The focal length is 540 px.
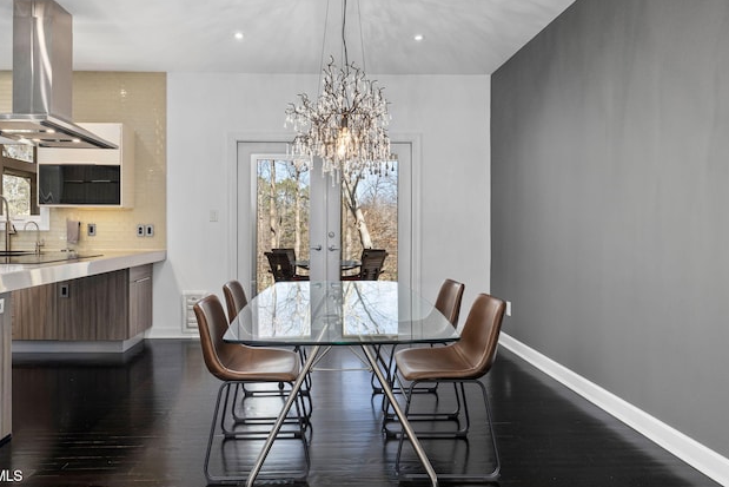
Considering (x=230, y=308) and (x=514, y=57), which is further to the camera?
(x=514, y=57)

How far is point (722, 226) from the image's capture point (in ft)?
8.07

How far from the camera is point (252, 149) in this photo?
5.79m

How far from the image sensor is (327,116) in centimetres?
361

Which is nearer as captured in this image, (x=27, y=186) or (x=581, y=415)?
(x=581, y=415)

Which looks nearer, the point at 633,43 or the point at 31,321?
the point at 633,43

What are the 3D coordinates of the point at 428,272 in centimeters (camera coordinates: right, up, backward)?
(69, -32, -588)

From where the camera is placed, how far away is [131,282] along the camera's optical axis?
4.94m

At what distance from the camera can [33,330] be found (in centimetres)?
481

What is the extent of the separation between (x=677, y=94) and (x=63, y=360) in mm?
4974

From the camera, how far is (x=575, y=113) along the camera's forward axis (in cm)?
392

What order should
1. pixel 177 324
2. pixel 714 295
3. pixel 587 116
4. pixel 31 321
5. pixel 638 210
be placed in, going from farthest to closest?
1. pixel 177 324
2. pixel 31 321
3. pixel 587 116
4. pixel 638 210
5. pixel 714 295

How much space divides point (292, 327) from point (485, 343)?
0.94 metres

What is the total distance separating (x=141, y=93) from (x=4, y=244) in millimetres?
2098

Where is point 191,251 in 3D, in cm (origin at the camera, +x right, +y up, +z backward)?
(-184, -9, -570)

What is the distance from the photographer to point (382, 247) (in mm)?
5888

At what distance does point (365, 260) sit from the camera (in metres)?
5.10

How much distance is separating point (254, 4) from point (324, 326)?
2.77 meters

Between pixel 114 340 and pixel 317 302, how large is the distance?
2806mm

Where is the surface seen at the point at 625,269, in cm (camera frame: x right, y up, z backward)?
(158, -16, -328)

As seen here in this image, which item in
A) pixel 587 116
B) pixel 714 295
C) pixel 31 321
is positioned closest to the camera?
pixel 714 295

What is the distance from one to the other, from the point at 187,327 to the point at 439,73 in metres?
3.78

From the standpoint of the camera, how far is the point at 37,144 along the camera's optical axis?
442 centimetres
